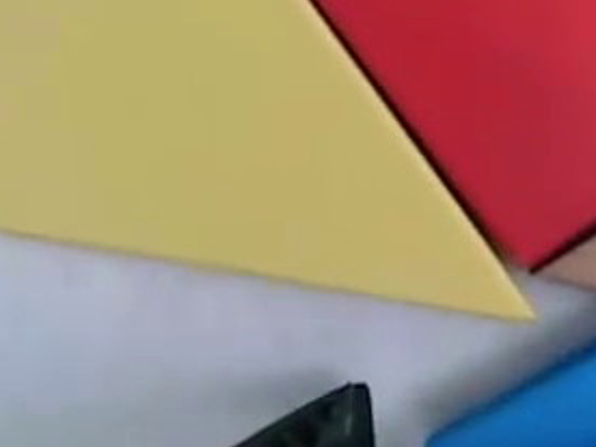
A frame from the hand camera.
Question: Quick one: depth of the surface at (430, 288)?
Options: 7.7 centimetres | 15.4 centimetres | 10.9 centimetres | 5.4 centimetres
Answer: 10.9 centimetres

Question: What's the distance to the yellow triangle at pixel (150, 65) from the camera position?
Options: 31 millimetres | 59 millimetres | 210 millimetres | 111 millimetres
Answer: 111 millimetres

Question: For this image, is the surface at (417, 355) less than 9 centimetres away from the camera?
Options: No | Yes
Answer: No

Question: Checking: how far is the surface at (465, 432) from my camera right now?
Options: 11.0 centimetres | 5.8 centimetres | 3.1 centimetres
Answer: 11.0 centimetres

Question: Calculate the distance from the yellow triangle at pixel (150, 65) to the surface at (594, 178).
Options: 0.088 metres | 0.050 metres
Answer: 0.050 metres

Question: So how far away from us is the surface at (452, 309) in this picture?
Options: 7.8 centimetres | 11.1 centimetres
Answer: 11.1 centimetres

